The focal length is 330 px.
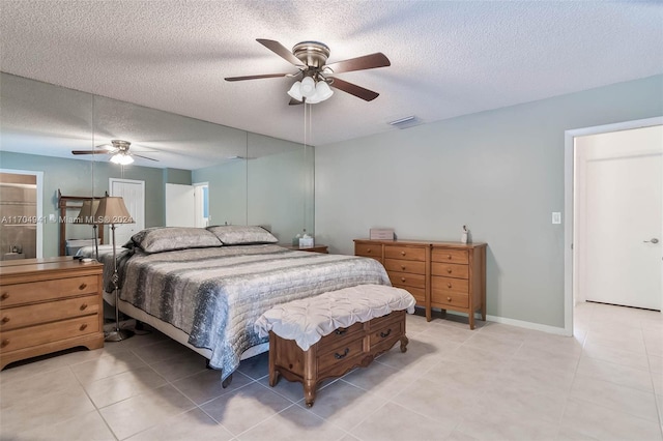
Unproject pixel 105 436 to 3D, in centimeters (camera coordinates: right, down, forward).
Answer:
(-119, 114, 173)

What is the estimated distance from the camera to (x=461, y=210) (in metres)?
4.02

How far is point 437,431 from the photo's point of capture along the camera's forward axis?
5.87ft

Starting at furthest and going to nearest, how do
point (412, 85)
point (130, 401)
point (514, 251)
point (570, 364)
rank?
point (514, 251)
point (412, 85)
point (570, 364)
point (130, 401)

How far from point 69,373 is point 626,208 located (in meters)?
6.19

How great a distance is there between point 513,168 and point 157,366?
12.9 feet

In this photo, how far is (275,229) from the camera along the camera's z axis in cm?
503

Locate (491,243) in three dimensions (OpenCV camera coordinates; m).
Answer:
(1.85, 0.27, 3.79)

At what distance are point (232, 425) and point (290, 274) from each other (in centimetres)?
109

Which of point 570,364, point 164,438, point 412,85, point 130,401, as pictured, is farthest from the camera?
point 412,85

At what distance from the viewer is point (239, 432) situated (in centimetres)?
177

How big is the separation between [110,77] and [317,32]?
6.51 feet

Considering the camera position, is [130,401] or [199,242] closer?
[130,401]

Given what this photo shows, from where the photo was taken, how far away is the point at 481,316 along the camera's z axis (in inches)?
150

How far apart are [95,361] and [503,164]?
4.37 m

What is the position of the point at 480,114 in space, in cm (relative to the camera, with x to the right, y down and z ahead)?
(175, -125, 385)

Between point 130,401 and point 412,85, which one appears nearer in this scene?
point 130,401

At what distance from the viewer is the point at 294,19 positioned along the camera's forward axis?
2078 mm

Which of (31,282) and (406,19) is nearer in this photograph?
(406,19)

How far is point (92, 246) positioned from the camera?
11.2 feet

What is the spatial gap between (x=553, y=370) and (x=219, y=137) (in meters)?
4.34

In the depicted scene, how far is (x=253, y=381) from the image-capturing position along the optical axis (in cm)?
236

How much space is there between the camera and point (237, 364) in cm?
213
